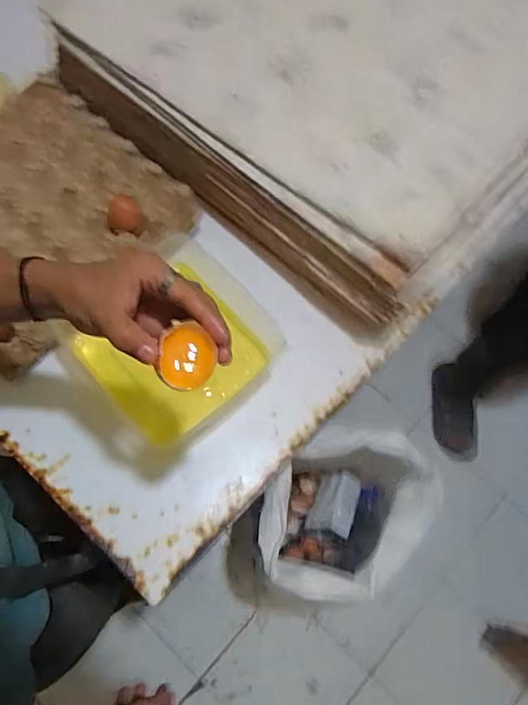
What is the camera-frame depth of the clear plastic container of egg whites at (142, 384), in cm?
60.4
